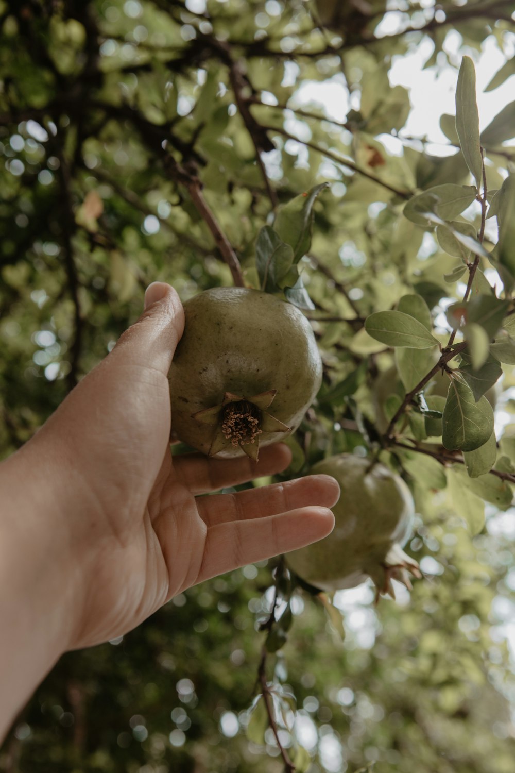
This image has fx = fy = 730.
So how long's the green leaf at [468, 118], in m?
Looks like 0.054 metres.
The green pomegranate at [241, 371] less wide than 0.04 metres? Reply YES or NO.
NO
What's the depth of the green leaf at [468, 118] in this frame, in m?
Roughly 0.297 metres from the viewpoint.
